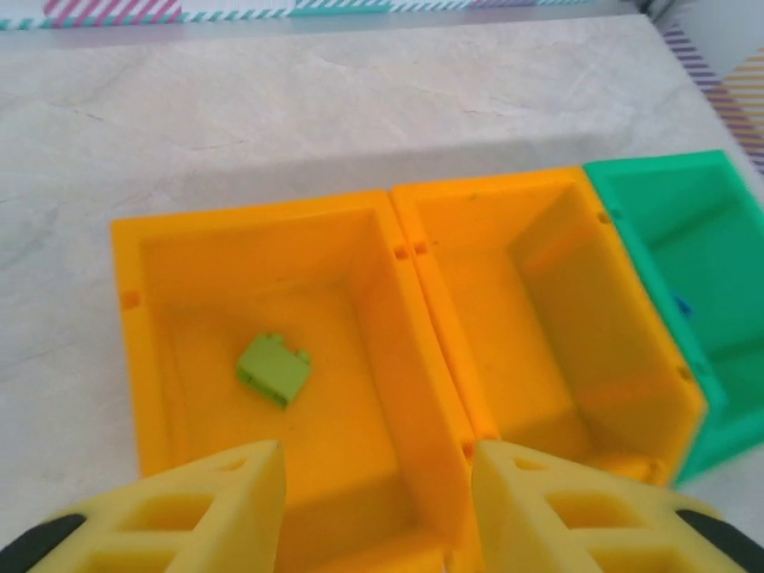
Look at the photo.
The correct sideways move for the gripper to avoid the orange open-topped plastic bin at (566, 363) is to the left.
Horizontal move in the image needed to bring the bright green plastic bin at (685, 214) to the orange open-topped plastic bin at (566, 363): left.
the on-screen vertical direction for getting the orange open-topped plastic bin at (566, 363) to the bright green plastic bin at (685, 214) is up
